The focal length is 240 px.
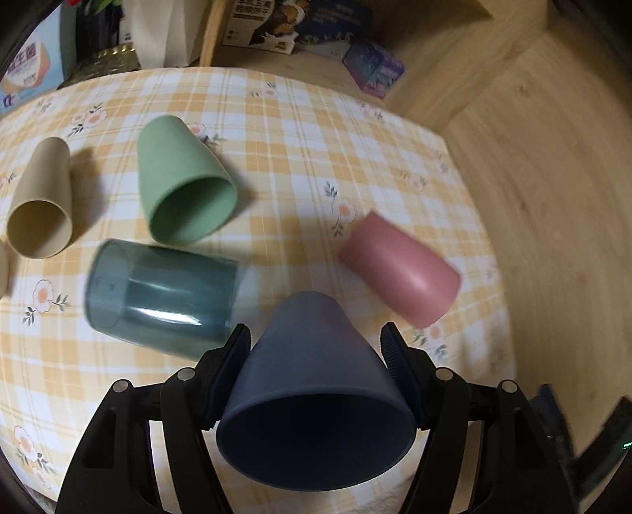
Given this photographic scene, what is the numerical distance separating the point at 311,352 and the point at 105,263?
0.117 metres

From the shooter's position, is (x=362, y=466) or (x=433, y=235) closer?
(x=362, y=466)

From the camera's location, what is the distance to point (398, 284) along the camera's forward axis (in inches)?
7.52

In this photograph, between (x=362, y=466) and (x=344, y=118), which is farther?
(x=344, y=118)

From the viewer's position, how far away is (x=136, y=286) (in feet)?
0.327

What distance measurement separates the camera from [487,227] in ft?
1.336

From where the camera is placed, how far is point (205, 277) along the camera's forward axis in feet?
0.379

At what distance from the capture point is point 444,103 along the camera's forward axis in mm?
396

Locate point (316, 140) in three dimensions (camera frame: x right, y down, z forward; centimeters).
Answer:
(0.3, -15.8, 28.8)

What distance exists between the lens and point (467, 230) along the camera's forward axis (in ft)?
1.210

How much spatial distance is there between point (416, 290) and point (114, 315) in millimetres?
210

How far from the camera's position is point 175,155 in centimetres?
13.1

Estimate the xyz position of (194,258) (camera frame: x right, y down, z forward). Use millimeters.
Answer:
(-66, -2, 122)

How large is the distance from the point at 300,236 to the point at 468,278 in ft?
0.879

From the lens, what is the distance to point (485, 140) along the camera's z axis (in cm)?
37.7

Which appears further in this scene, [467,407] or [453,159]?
[453,159]

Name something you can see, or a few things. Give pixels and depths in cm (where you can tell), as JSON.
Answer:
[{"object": "tan cup", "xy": [40, 206]}, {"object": "clear teal cup", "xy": [162, 293]}, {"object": "dark blue cup", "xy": [316, 395]}, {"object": "pink cup", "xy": [399, 269], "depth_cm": 18.8}, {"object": "green cup", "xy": [182, 182], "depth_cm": 12.2}]

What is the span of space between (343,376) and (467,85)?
587 mm
